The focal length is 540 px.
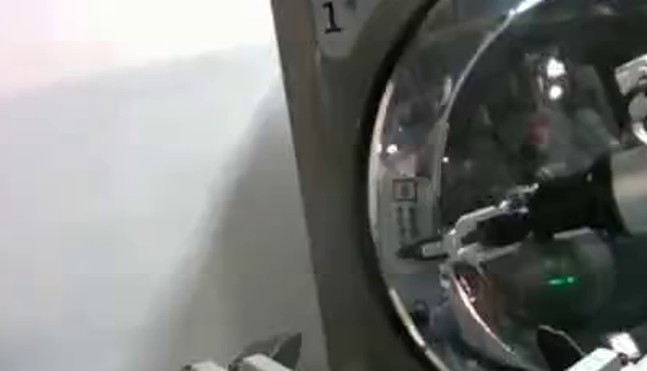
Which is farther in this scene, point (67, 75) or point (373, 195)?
point (67, 75)

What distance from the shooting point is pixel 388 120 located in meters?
0.53

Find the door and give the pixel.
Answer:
(531, 89)

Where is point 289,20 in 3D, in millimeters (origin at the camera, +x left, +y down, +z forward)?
(33, -173, 580)

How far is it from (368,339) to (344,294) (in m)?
0.06

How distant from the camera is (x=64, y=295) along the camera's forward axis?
1.49 metres

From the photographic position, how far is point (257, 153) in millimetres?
1393

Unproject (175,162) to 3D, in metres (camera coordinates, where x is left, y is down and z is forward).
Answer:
(0.367, -0.055, 1.422)

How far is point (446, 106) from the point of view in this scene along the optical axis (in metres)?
0.51

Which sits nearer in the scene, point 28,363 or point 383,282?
point 383,282

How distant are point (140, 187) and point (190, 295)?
12.11 inches

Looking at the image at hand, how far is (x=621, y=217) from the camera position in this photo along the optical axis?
1.168ft

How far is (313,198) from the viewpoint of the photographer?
1.938 ft

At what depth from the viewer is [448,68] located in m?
0.51

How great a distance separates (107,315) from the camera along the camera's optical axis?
4.847 ft

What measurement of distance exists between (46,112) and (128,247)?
39.5 centimetres

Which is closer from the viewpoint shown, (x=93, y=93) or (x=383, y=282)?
(x=383, y=282)

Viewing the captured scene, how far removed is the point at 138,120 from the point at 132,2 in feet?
0.95
